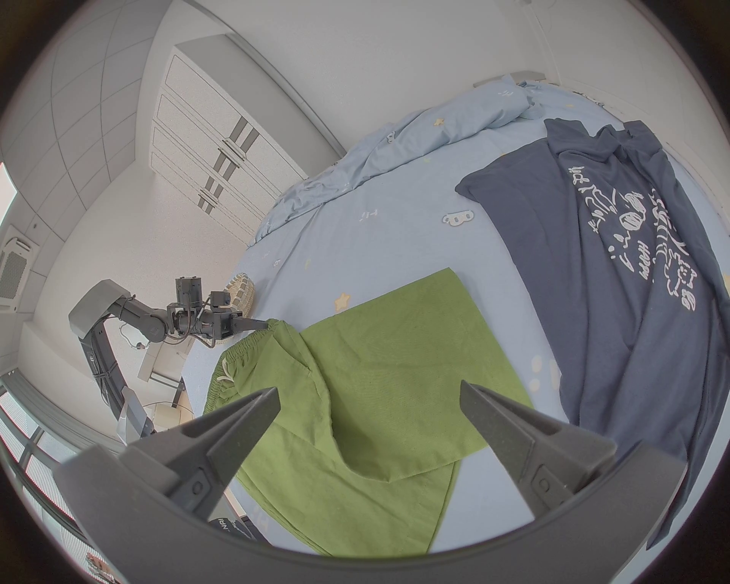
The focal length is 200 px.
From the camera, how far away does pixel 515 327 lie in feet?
0.535

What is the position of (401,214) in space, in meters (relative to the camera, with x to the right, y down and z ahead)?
(0.075, -0.157, 0.380)

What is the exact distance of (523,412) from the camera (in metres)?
0.052

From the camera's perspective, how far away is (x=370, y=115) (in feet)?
3.858

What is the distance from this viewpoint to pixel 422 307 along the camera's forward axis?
217mm

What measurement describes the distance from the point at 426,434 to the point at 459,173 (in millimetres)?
445

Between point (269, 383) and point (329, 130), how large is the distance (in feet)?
6.018

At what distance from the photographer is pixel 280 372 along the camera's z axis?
272mm

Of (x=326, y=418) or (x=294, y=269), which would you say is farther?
(x=294, y=269)

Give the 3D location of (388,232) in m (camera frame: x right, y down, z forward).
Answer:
(0.047, -0.116, 0.371)

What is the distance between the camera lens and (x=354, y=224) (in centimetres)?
47.4

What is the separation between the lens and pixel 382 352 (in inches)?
8.64

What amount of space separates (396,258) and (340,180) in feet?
1.695

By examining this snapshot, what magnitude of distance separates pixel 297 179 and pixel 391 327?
1477 millimetres

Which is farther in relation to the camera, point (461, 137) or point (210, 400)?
point (461, 137)

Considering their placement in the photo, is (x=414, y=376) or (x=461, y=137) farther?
(x=461, y=137)

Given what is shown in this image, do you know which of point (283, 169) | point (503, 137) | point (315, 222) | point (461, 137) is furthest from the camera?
point (283, 169)

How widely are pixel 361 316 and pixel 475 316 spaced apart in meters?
0.139

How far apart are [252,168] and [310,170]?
0.482 meters

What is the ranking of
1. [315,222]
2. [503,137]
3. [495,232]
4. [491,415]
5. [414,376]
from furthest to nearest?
1. [315,222]
2. [503,137]
3. [495,232]
4. [414,376]
5. [491,415]

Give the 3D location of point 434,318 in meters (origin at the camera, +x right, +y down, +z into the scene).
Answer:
(0.075, 0.028, 0.206)

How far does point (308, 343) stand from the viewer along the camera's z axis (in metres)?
0.286

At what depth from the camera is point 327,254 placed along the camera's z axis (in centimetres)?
46.5
